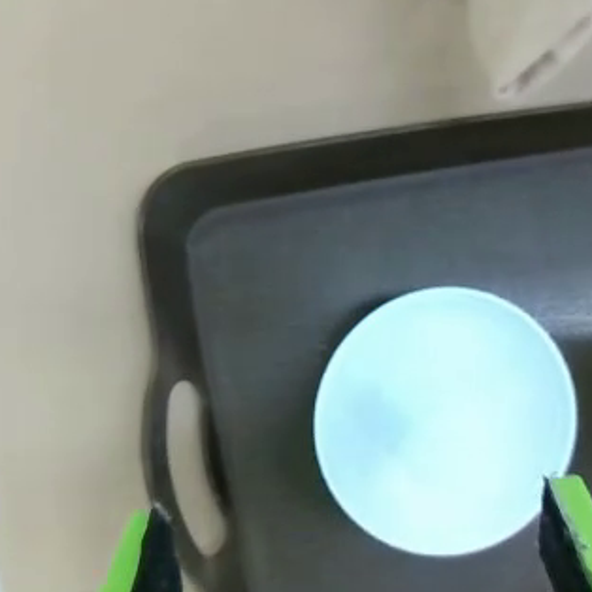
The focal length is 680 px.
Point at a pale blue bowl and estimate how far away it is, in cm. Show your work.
Position in the image: (445, 413)
Edge pixels: (369, 534), (517, 308)
Size in pixels = √((517 − 369)² + (534 − 308)²) = 270 px
Real size ≈ 12.8 cm
Distance = focal length × real size ÷ size in pixels = 680 × 12.8 ÷ 270 = 32.2 cm
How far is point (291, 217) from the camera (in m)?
0.340
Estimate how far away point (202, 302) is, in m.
0.329
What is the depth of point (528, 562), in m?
0.336
